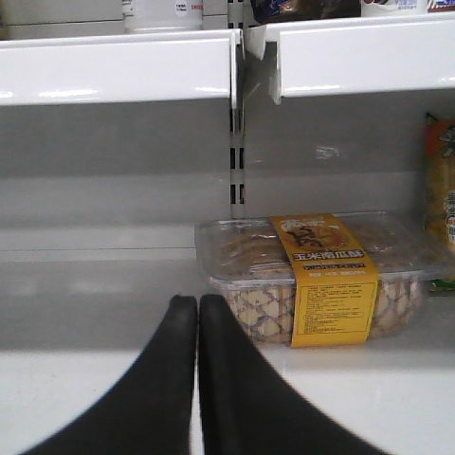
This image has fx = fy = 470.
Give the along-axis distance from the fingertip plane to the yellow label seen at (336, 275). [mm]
269
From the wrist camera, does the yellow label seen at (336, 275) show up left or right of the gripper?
right
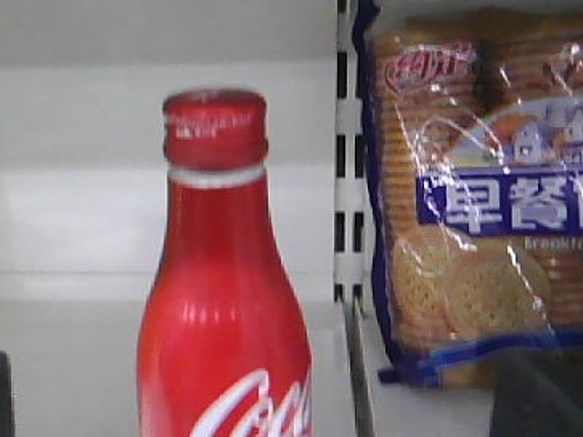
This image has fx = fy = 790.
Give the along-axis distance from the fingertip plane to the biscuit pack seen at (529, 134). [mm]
260
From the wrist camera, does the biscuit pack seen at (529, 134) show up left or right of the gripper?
right
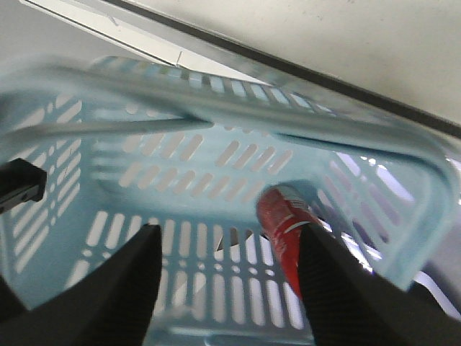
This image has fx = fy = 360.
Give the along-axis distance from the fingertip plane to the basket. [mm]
214
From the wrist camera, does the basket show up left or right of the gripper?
left
